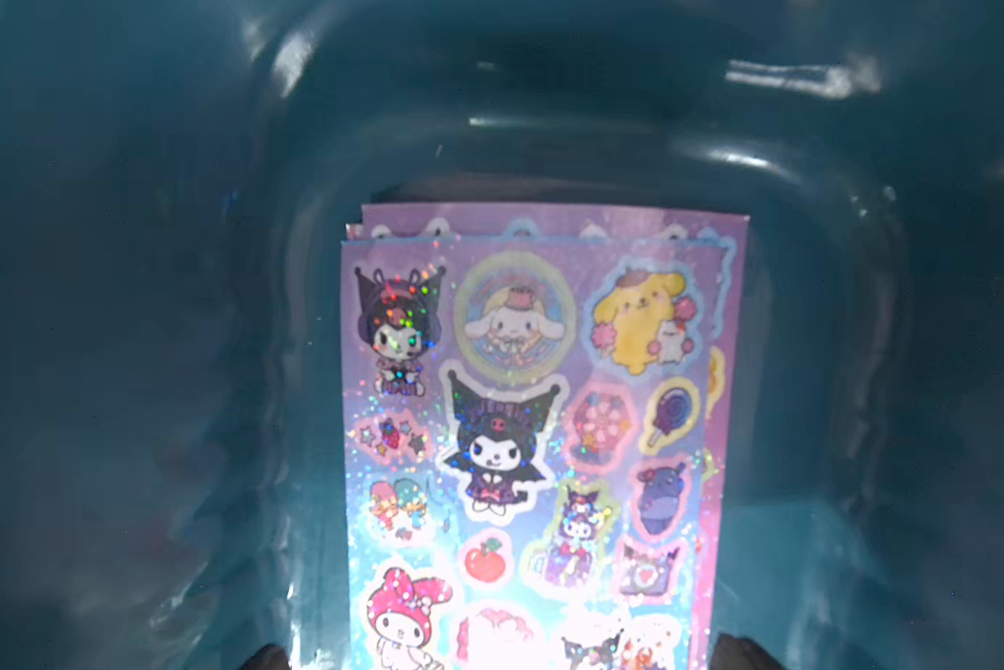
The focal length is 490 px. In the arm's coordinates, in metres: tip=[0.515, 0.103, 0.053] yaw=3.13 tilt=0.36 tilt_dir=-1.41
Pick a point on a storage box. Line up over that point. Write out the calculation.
Storage box: pixel (91, 348)
Where the gripper would land: (513, 605)
Offset right in the image: about -0.064 m
Offset up in the image: about 0.057 m
Image right, in the arm's axes = (cos(yaw), sin(yaw)) = (cos(3.13), sin(3.13)) = (-1.000, 0.012)
Image up, in the arm's axes = (-sin(yaw), cos(yaw)) = (-0.012, -1.000)
Move = offset right * image right + offset up * image up = -0.064 * (-1.000, 0.012) + 0.057 * (-0.012, -1.000) = (0.063, -0.058) m
Goal = tip + move = (0.515, 0.103) + (0.063, -0.058) = (0.578, 0.045) m
Distance to move = sqrt(0.063^2 + (-0.058)^2) = 0.086 m
Already lined up (within 0.02 m)? 0.086 >= 0.02, so no
